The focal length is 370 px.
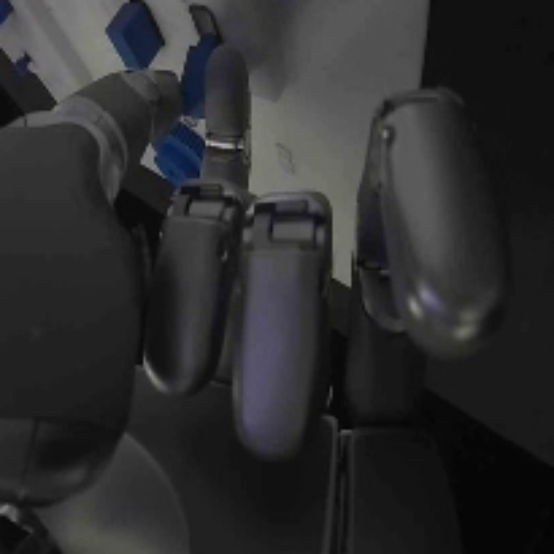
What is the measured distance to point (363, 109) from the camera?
0.445ft

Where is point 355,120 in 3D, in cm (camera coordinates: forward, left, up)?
(14.2, -3.3, 4.7)

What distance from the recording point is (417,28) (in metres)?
0.098

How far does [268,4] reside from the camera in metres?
0.111

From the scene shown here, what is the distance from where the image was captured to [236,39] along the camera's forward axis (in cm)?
12.1

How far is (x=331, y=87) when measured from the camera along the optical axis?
0.134 m

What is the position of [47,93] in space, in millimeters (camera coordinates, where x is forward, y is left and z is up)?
(367, 284, 181)

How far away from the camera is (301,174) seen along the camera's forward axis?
7.69 inches

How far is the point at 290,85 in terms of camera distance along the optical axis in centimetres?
14.3

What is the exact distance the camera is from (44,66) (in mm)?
236

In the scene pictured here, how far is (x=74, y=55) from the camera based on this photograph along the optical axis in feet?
0.711
